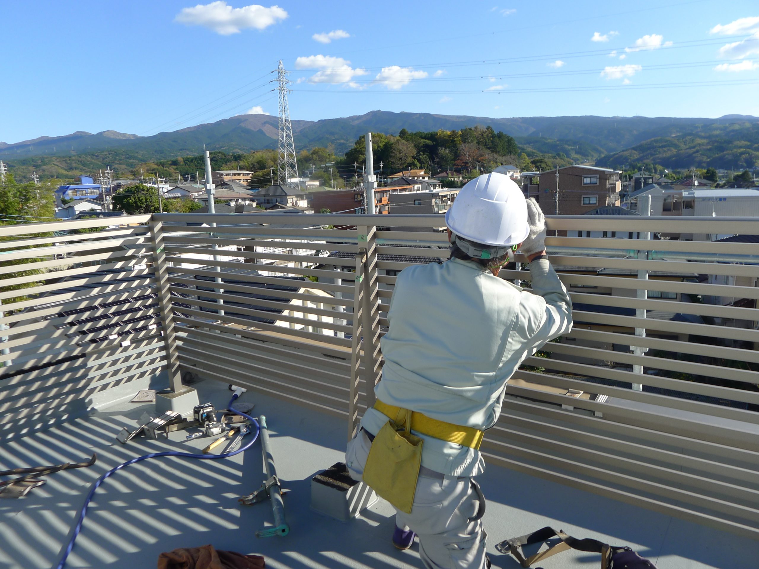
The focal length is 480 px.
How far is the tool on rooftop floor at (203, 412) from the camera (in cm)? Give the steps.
Endpoints: (193, 413), (215, 413)
Actual span ≈ 15.4 cm
Span in pixels = 215 − 193 = 22 px
Distance from the camera = focal length × actual span / span in pixels = 480 × 15.4 / 22 = 336.0 cm
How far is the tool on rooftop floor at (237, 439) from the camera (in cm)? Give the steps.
Endpoints: (248, 424), (230, 452)
Actual span ≈ 22.4 cm
Span in pixels = √((248 − 230)² + (452 − 424)²) = 33 px
Distance from the camera = focal length × actual span / span in pixels = 480 × 22.4 / 33 = 325.8 cm
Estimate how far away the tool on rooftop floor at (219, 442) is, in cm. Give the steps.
Endpoints: (202, 453), (236, 428)
Actual span ≈ 28.1 cm
Span in pixels = √((236 − 202)² + (453 − 428)²) = 42 px
Distance from the camera = focal length × actual span / span in pixels = 480 × 28.1 / 42 = 321.1 cm
